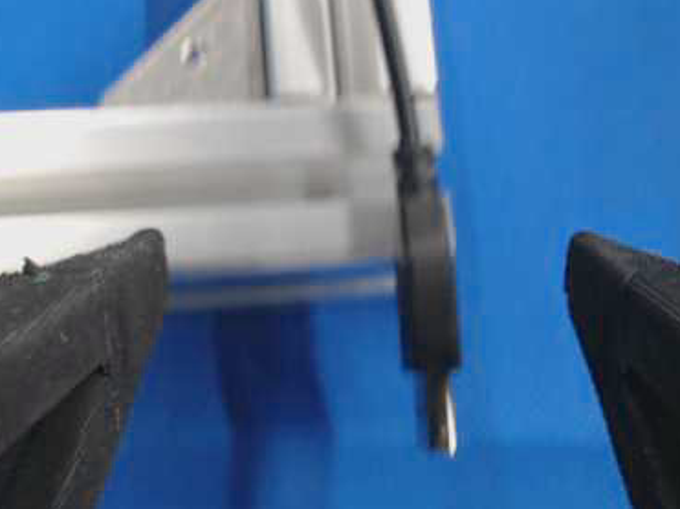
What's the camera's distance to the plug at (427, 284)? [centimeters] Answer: approx. 18.0 centimeters
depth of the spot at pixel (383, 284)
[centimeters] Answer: approx. 20.3 centimeters
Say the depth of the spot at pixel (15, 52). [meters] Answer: approx. 0.226 meters
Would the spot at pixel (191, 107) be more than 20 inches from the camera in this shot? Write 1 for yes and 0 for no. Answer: 0
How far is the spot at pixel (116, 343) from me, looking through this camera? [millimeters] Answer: approx. 137 millimeters
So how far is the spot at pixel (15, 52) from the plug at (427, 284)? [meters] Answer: approx. 0.100 meters
